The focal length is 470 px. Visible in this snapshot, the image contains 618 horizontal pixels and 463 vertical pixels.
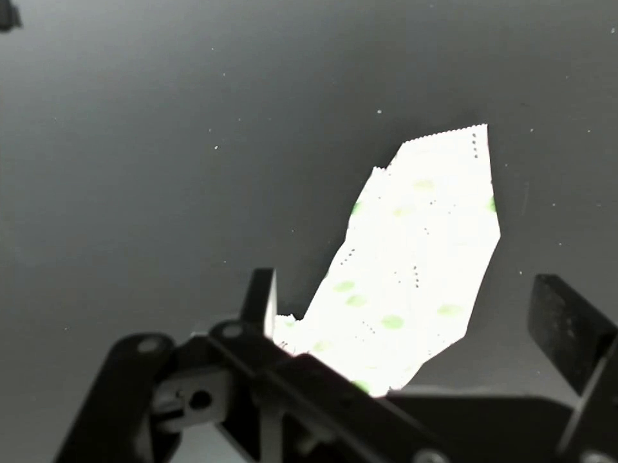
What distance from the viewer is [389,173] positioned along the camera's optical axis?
0.326 meters

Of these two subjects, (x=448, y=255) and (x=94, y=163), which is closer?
(x=448, y=255)

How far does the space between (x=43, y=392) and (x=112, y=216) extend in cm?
23.4

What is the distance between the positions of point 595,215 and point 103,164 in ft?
1.190

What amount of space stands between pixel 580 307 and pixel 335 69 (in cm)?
22.9

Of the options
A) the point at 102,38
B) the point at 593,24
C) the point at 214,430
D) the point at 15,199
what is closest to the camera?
the point at 593,24

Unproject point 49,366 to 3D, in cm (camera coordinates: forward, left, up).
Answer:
(47.1, 25.7, -13.4)

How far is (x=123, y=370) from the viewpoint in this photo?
99 mm

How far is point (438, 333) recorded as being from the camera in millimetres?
354

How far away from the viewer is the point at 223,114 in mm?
337

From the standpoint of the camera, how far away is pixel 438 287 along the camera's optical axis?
34.9 cm

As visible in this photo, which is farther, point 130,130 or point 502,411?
point 130,130

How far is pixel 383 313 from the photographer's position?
365mm

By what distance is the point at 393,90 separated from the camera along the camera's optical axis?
312mm

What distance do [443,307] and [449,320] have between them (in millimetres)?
11

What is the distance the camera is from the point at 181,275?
0.402m

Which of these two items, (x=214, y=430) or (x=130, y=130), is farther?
(x=214, y=430)

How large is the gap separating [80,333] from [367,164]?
1.030 feet

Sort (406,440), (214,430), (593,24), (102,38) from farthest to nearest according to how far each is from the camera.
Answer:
(214,430)
(102,38)
(593,24)
(406,440)

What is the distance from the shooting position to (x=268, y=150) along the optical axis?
0.343m

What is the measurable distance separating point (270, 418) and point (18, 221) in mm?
391

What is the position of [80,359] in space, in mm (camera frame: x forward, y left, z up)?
(460, 221, -124)

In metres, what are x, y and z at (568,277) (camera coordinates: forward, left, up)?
(0.349, -0.193, -0.034)
